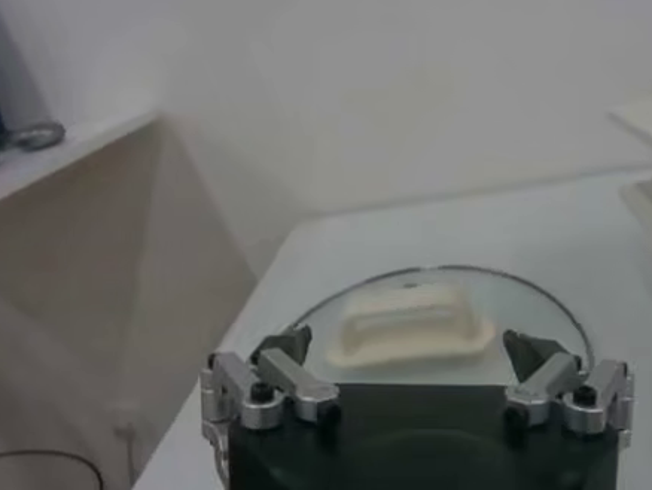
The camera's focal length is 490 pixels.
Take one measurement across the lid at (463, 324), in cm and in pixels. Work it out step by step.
Actual size ≈ 27.1 cm
Edge pixels: (295, 322), (581, 326)
Apparent size = √((581 − 295)² + (326 − 322)²) = 286 px
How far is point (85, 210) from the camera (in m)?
0.793
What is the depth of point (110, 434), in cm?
101.0
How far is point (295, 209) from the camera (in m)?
0.741
